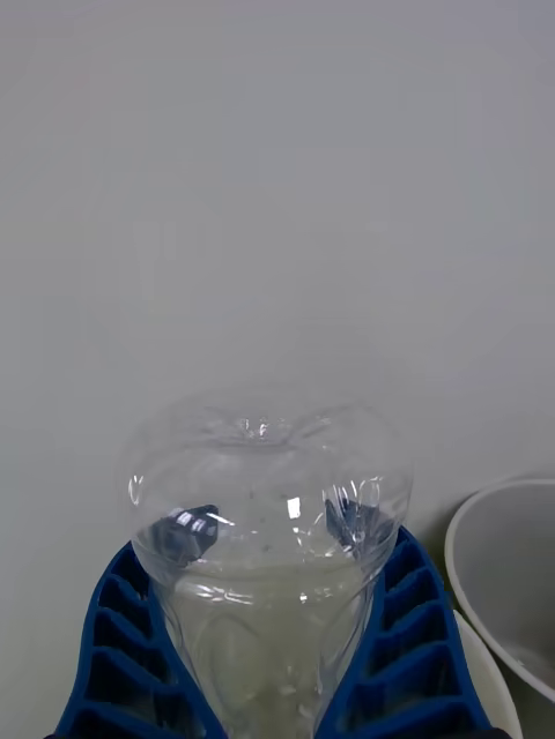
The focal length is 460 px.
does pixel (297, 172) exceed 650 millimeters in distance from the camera No.
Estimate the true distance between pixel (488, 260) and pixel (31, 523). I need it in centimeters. Approximately 34.9 centimeters.
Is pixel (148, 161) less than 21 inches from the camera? Yes.
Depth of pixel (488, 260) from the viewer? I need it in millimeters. Approximately 325 millimeters.
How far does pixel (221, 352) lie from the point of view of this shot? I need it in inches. Approximately 10.9 inches.
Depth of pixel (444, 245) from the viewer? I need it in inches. Approximately 12.2 inches.
